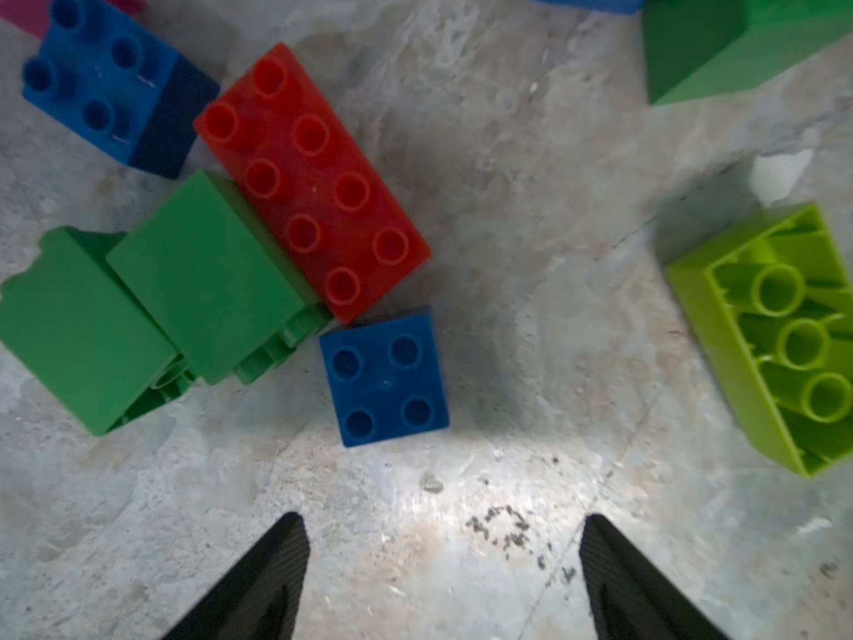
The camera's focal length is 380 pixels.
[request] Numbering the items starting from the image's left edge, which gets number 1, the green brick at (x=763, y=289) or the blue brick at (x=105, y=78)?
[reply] the blue brick
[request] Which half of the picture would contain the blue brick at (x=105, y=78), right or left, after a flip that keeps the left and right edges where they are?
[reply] left
